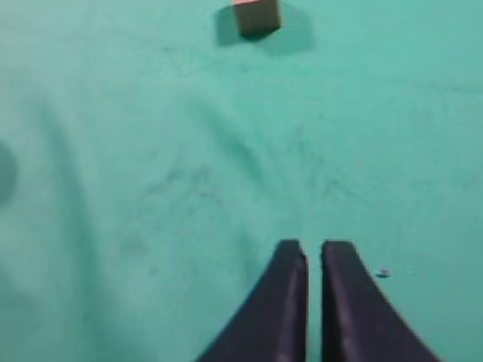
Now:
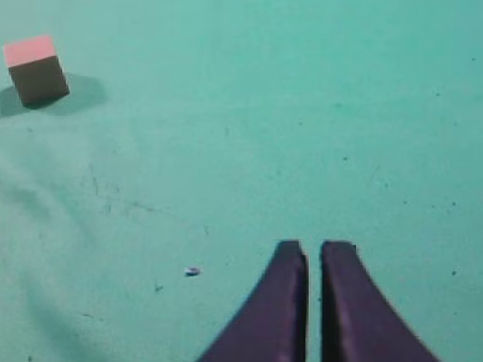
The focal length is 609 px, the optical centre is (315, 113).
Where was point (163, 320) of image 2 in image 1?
hidden
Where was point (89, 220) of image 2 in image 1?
[295, 191]
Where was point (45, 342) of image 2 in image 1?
hidden
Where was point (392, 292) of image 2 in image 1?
out of view
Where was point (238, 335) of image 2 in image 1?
on the gripper
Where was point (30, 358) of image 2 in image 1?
hidden
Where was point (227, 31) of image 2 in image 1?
out of view
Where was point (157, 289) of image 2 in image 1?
hidden
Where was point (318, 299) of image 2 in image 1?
on the gripper
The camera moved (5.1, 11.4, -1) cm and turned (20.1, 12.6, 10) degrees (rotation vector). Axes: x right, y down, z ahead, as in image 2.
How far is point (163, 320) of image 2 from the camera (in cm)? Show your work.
Match in image 1: hidden, so can't triangulate
Depth ≈ 26.7 cm
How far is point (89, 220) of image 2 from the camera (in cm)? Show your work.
Match in image 1: (295, 191)
Lens distortion: small
Without the rotation = (295, 191) rotated by (-20.1, -12.6, -10) degrees = (183, 451)
Shift in y = 451 − 220 = 231 px
Pixels from centre = 451 − 113 = 338 px
Depth = (focal length × move down − pixels from centre × move ahead) / shift = (609 × 11.4 − 338 × (-1)) / 231 = (6942.6 − (-338)) / 231 = 7280.6 / 231 = 31.5 cm
